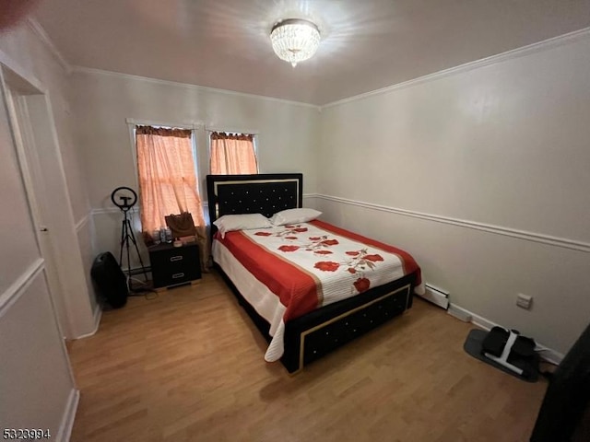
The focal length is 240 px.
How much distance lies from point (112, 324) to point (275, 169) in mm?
2799

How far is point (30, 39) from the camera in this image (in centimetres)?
159

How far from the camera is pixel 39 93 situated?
1.67 m

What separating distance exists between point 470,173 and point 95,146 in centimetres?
393

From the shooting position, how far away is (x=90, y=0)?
1.40 m

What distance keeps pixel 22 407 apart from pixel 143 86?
117 inches

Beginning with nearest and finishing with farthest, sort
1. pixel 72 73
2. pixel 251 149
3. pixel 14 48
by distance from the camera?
pixel 14 48
pixel 72 73
pixel 251 149

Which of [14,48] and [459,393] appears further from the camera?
[459,393]

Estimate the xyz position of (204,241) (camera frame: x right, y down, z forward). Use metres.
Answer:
(-1.27, 0.29, 3.33)

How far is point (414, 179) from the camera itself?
2789mm

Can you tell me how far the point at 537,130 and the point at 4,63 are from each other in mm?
3448

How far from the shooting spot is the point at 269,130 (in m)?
3.66

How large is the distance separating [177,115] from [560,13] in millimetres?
3431

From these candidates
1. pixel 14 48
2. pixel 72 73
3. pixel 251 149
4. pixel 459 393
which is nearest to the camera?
pixel 14 48

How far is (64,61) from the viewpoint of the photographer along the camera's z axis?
7.20 ft

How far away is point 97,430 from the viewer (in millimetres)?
1367

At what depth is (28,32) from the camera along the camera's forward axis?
1552 millimetres

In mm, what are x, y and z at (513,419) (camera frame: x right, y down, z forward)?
(1358, 1238, 1485)

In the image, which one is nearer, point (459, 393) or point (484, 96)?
point (459, 393)

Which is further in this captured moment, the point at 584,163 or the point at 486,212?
the point at 486,212

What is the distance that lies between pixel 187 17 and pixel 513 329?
357 centimetres

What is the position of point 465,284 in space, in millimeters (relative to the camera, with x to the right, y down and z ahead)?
(1738, 645, 2436)

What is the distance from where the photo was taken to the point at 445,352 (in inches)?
79.0
